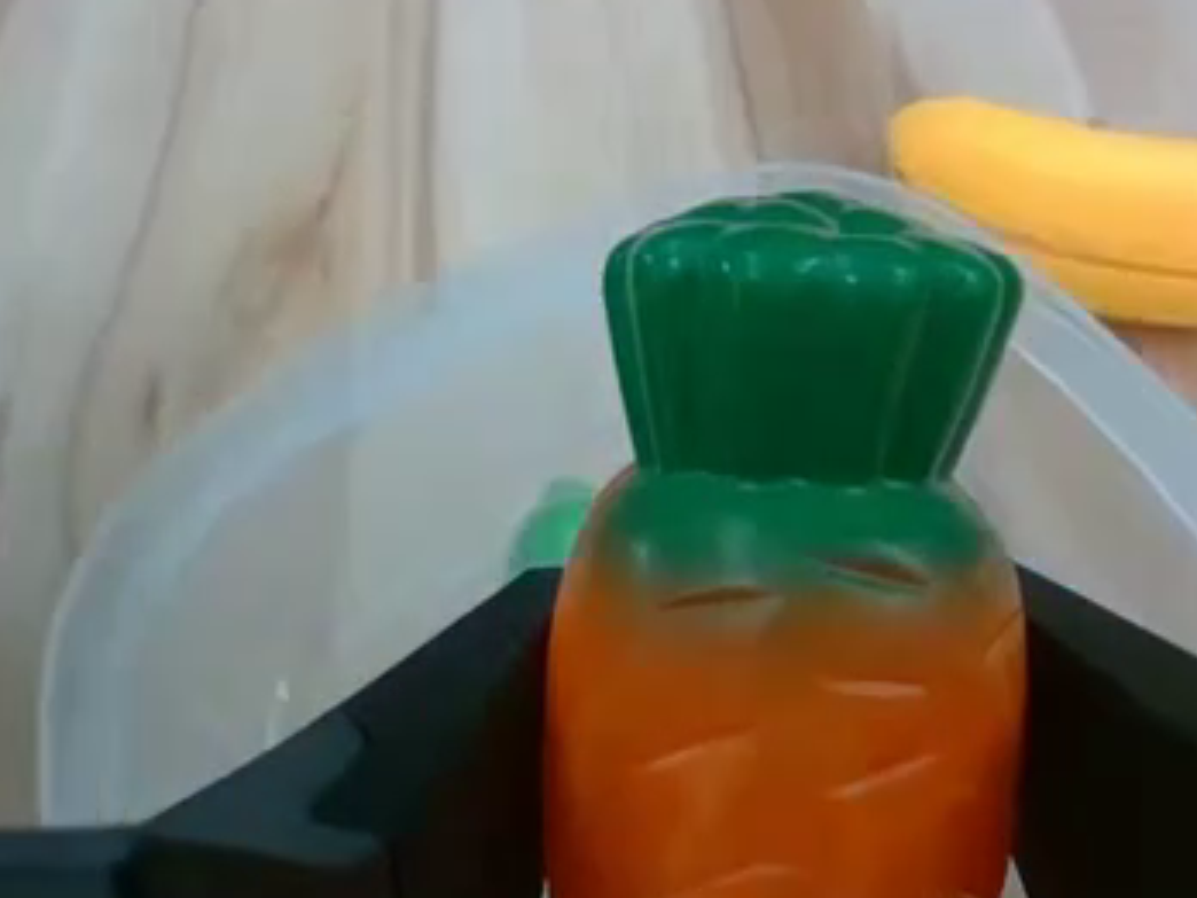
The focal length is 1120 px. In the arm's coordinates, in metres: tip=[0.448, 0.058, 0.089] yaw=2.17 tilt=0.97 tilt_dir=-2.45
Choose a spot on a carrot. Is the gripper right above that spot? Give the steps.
Carrot: at (789, 686)
Going straight down, the gripper lands at: (760, 612)
Error right in the image ≈ 0.003 m
Error up in the image ≈ -0.018 m
Image right, in the arm's axes = (cos(yaw), sin(yaw)) = (cos(2.17), sin(2.17)) = (-0.564, 0.826)
Image up, in the arm's axes = (-sin(yaw), cos(yaw)) = (-0.826, -0.564)
Move = error right · image right + error up · image up = 0.003 · (-0.564, 0.826) + (-0.018) · (-0.826, -0.564) = (0.013, 0.013) m
Target = tip + move = (0.448, 0.058) + (0.013, 0.013) = (0.461, 0.071) m
Length of the move = √(0.013² + 0.013²) = 0.018 m
Lined up (within 0.02 m)? 0.018 < 0.02, so yes
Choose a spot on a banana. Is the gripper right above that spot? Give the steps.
Banana: at (1136, 208)
Going straight down, the gripper lands at: (760, 612)
Error right in the image ≈ 0.074 m
Error up in the image ≈ 0.105 m
Image right, in the arm's axes = (cos(yaw), sin(yaw)) = (cos(2.17), sin(2.17)) = (-0.564, 0.826)
Image up, in the arm's axes = (-sin(yaw), cos(yaw)) = (-0.826, -0.564)
Move = error right · image right + error up · image up = 0.074 · (-0.564, 0.826) + 0.105 · (-0.826, -0.564) = (-0.128, 0.002) m
Target = tip + move = (0.448, 0.058) + (-0.128, 0.002) = (0.320, 0.060) m
Length of the move = √((-0.128)² + 0.002²) = 0.128 m
Lined up (within 0.02 m)? 0.128 ≥ 0.02, so no
